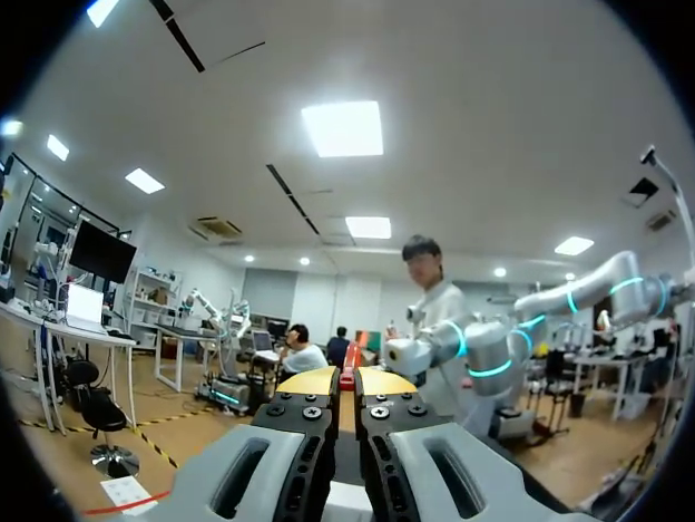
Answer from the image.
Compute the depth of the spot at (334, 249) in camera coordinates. approx. 13.9 feet
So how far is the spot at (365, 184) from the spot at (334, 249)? approx. 6.3 feet
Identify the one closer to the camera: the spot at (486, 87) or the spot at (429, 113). the spot at (486, 87)
